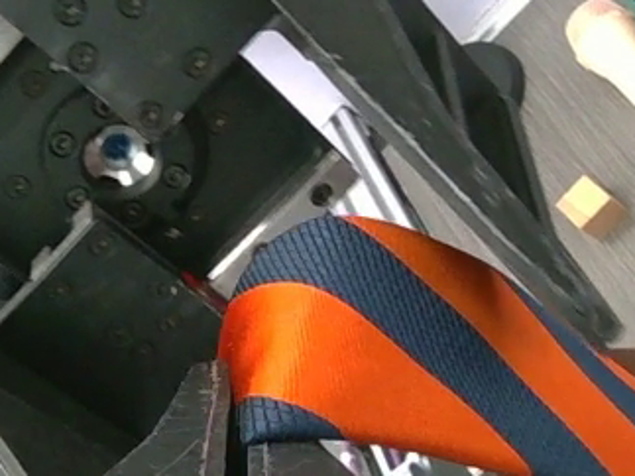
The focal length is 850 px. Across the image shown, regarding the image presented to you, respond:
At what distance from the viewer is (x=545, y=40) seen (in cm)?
72.1

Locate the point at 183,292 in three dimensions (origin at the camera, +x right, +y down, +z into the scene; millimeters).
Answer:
(-32, 13, 197)

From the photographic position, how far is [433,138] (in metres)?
0.140

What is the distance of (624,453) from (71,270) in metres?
0.118

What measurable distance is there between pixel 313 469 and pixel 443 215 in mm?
654

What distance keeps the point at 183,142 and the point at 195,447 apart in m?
0.108

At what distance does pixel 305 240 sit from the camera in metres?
0.143

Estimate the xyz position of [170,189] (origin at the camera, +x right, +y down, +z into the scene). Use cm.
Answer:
(-3.5, -1.1, 20.0)

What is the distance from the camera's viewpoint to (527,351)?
0.149 metres

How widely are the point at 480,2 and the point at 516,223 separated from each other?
2.415 ft

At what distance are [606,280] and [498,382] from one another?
504 millimetres

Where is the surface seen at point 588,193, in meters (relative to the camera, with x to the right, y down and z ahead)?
(0.188, -0.030, 0.610)

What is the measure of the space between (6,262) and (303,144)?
7.6cm

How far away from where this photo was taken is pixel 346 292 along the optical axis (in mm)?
135

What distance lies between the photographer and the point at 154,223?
0.203m

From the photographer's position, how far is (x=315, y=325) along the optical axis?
0.420ft

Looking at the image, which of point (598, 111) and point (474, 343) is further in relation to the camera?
point (598, 111)

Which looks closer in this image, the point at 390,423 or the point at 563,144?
the point at 390,423

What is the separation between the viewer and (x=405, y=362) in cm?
13.1

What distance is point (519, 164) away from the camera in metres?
0.175
